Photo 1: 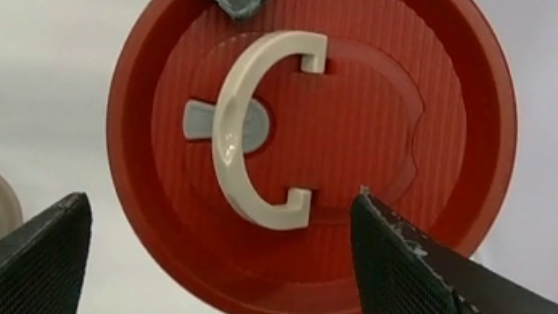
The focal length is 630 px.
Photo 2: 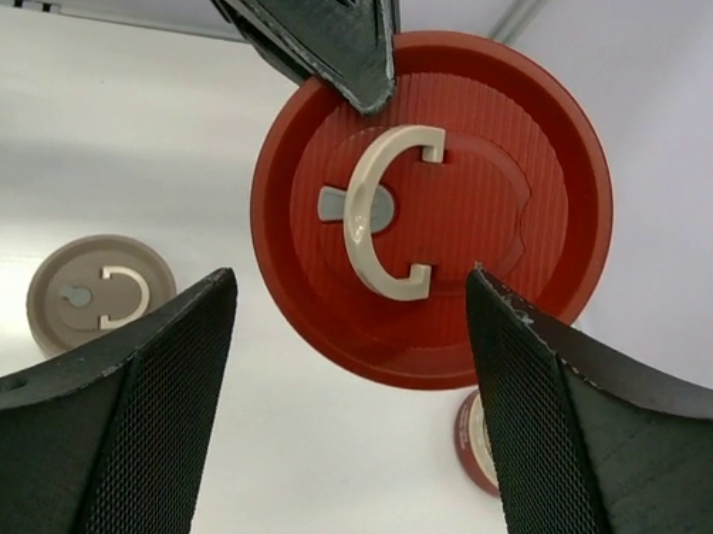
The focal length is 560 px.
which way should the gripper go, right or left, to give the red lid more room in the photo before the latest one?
Left
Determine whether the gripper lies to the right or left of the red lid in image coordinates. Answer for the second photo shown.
Left
